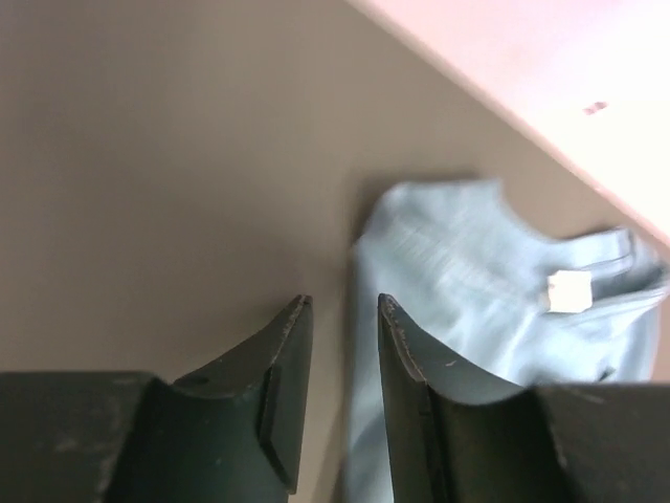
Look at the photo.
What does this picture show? It shows a dark two-fingered gripper over a light blue piece of fabric on a plain brownish-grey surface.
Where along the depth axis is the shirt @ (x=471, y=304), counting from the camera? 7.2 inches.
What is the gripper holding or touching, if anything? Nothing that can be clearly seen.
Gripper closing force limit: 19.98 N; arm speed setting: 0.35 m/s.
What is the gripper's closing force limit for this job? The closing force limit is 19.98 N.
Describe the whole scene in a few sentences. A light blue piece of fabric, which looks like a garment with a small white tag, lies on a plain brownish-grey surface. Two dark gripper fingers reach in from the bottom of the view, and a pale pinkish area fills the top right corner. The picture is somewhat blurry.
